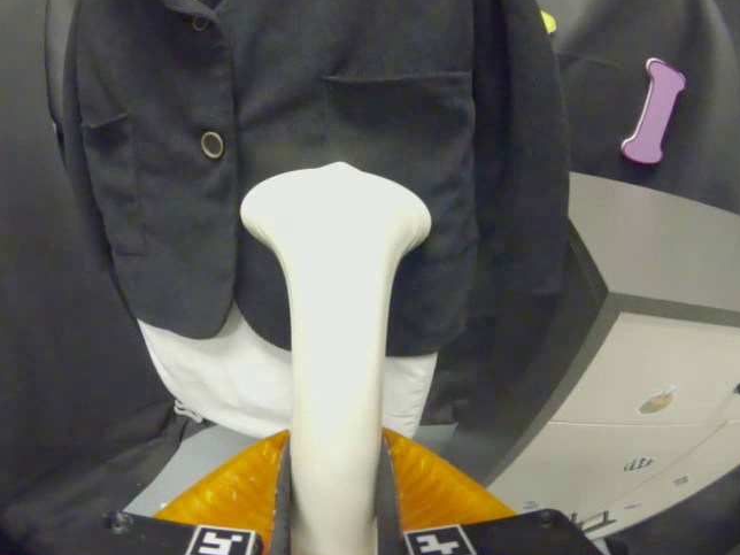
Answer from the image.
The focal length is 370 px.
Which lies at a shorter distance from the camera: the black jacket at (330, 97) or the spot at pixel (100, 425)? the black jacket at (330, 97)
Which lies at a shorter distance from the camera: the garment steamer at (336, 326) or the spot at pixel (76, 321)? the garment steamer at (336, 326)
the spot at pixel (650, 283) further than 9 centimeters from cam yes
